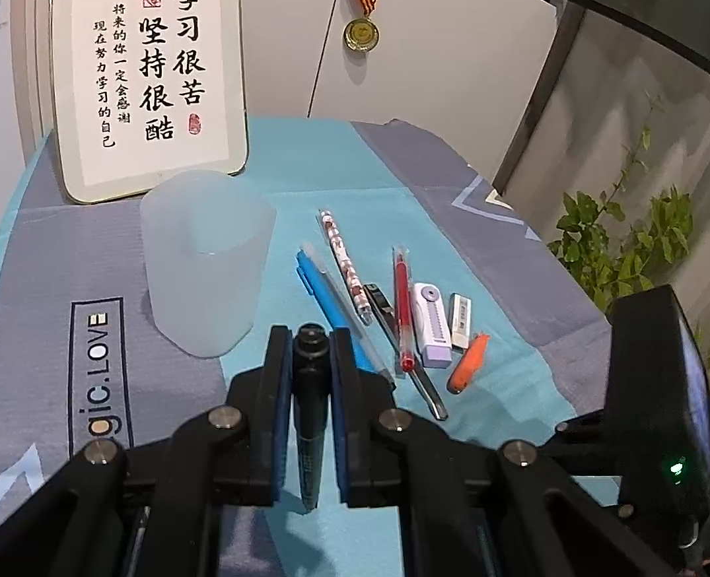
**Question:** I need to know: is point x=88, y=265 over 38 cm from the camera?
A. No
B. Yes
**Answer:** A.

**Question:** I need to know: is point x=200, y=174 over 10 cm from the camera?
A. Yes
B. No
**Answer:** A.

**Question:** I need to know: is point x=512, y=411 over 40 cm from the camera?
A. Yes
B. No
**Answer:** B.

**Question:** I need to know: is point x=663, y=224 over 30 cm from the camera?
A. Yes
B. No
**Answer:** A.

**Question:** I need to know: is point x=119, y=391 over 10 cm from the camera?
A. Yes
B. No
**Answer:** A.

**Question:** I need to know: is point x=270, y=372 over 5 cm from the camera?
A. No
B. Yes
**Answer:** B.

